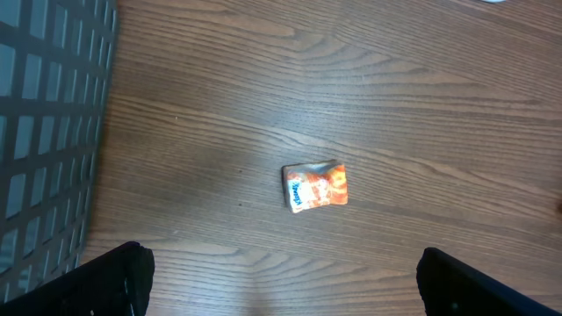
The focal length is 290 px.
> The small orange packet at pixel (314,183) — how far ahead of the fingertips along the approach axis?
22.3 cm more.
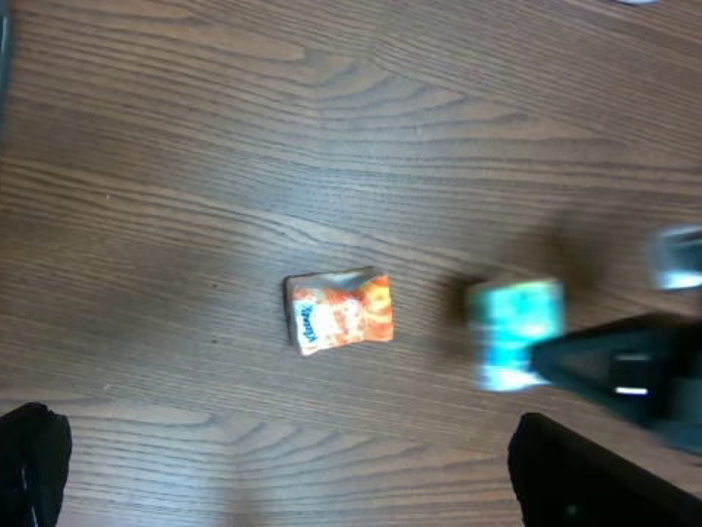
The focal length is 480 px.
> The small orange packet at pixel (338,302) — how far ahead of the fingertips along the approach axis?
22.4 cm more.
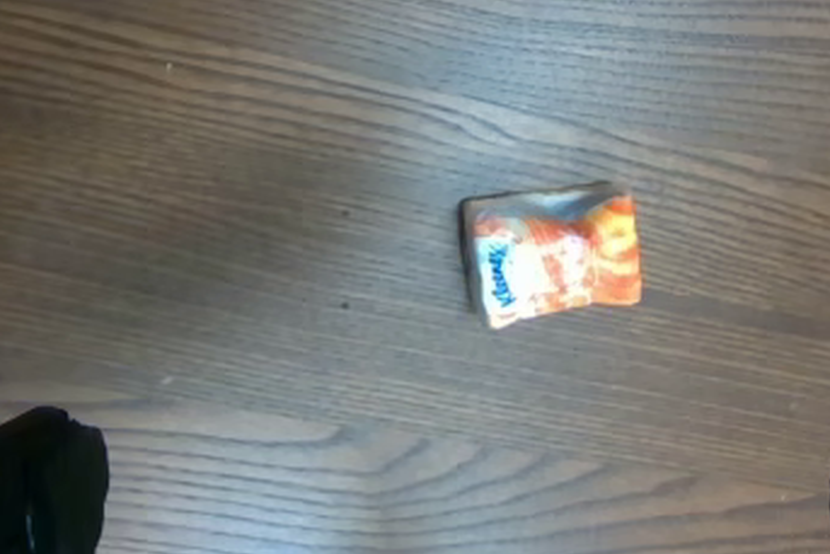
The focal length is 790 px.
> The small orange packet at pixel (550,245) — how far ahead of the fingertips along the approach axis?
22.3 cm more.
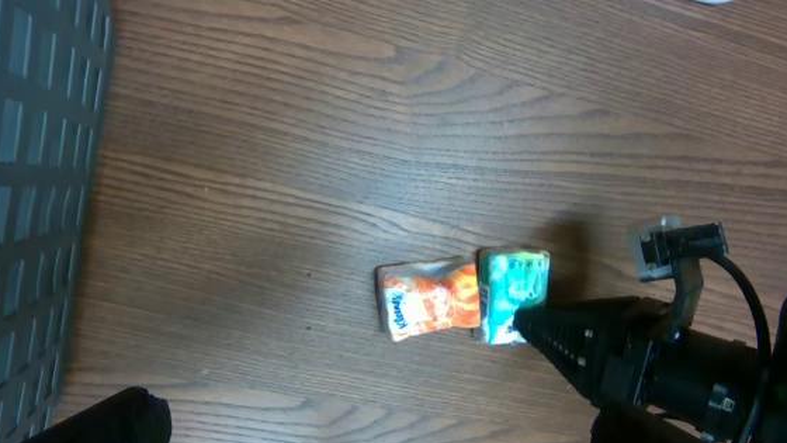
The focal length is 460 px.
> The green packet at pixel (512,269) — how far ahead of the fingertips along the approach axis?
23.8 cm more.
